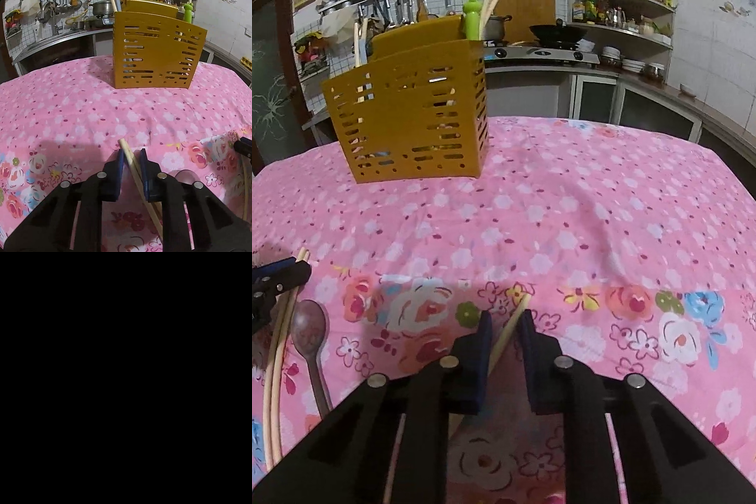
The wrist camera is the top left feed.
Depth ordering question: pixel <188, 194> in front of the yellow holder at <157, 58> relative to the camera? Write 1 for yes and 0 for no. 1
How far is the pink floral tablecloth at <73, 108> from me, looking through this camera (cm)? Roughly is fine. about 17 cm
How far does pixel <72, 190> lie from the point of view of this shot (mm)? about 65 mm
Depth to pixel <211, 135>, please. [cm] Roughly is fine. about 14 cm
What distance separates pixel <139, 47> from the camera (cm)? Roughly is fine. about 14 cm
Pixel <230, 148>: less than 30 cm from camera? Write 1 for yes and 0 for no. 1
